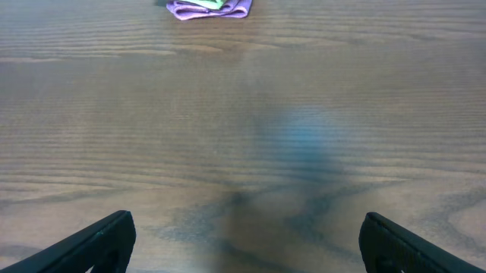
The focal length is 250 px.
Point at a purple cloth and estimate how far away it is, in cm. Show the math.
Pixel: (186, 10)
Edge pixels: (168, 10), (249, 10)
Size in the image = 249 - 168 = 81 px
True size ≈ 11.2 cm
Depth = focal length · true size / size in the image = 250 · 11.2 / 81 = 34.6 cm
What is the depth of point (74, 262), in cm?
6.5
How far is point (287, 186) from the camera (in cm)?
22.1
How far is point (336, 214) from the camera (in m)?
0.206
